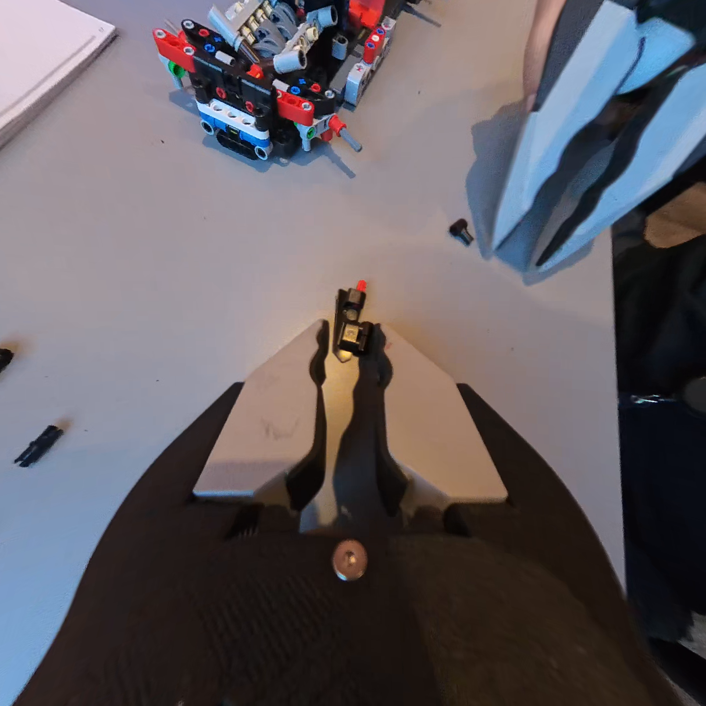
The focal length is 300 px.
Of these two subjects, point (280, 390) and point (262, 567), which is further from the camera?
point (280, 390)

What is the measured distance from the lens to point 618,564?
0.150m

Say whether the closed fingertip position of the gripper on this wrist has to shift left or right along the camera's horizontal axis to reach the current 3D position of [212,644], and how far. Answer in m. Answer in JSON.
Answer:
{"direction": "left", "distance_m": 0.019}

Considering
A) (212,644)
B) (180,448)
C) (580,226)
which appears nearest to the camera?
(212,644)

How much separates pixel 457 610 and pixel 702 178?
0.515 meters

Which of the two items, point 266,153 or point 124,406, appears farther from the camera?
point 266,153

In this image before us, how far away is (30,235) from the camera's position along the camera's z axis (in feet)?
0.460

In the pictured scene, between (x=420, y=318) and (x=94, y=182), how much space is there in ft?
0.607

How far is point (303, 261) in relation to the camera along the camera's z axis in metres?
0.163

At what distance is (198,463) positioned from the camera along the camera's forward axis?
0.070 meters

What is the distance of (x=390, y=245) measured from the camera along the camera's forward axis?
6.91 inches

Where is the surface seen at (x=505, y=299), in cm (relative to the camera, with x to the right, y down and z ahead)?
(9.3, -3.2, 18.1)

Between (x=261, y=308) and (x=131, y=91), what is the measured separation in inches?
5.97

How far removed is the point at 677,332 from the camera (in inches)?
8.43

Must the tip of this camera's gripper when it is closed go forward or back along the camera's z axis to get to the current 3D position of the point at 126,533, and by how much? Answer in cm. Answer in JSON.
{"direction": "back", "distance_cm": 9.6}

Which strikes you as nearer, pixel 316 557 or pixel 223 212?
pixel 316 557

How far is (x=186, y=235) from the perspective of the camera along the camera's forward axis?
0.507 feet

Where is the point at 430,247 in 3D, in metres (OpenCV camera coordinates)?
(0.047, -0.064, 0.180)

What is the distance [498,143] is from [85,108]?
257 millimetres

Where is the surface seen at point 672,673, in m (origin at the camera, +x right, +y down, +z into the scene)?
(0.327, 0.327, 0.303)

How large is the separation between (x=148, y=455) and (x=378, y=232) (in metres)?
0.162

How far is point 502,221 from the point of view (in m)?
0.169

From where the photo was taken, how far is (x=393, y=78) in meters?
0.211

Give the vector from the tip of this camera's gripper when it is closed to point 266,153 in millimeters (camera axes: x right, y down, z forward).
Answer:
(-48, -96, 13)

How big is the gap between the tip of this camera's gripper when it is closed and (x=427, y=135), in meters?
0.152

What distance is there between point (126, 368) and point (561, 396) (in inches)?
8.88

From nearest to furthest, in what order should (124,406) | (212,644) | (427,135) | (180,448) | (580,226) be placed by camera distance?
1. (212,644)
2. (180,448)
3. (124,406)
4. (580,226)
5. (427,135)
